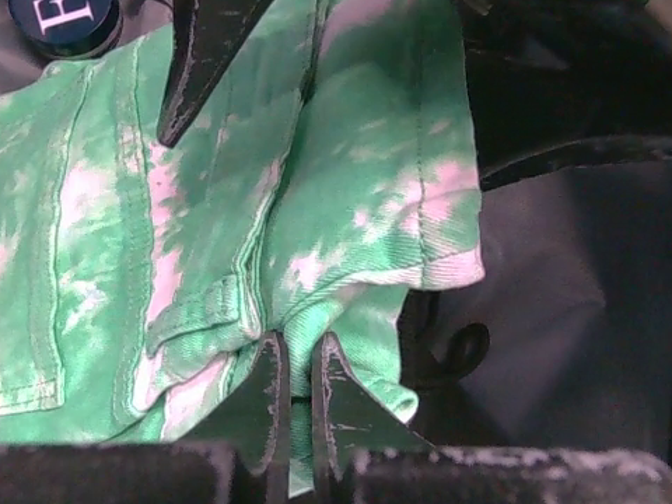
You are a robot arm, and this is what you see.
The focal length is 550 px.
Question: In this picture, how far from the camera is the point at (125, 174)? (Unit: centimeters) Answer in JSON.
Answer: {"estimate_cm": 22.9}

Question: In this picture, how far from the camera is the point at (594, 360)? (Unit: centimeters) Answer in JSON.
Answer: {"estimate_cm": 24.1}

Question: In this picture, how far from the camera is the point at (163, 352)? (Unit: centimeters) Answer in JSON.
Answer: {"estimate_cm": 16.8}

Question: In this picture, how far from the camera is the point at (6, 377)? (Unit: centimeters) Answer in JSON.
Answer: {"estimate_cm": 22.5}

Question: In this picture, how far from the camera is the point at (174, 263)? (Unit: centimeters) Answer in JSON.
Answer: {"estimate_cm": 20.0}

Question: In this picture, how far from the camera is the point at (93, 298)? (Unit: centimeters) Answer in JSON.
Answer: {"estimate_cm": 21.9}

